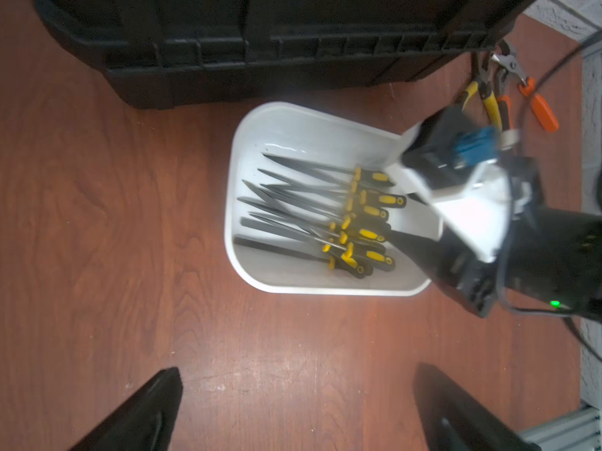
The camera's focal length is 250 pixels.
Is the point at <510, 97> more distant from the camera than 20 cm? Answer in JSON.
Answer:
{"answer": true}
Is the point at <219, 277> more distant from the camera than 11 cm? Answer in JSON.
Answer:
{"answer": true}
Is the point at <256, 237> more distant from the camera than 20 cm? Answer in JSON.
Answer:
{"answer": true}
